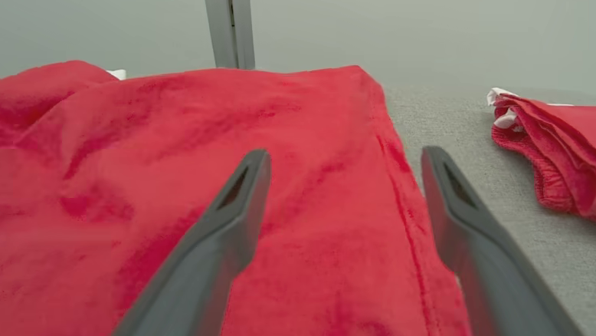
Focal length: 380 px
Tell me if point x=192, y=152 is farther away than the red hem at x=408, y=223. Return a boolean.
True
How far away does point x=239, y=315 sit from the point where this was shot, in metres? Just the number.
0.183
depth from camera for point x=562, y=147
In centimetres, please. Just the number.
23.7
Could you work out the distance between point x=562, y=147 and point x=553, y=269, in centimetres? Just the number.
8.3
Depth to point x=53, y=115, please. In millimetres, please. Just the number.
241
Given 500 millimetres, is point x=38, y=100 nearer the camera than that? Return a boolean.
True
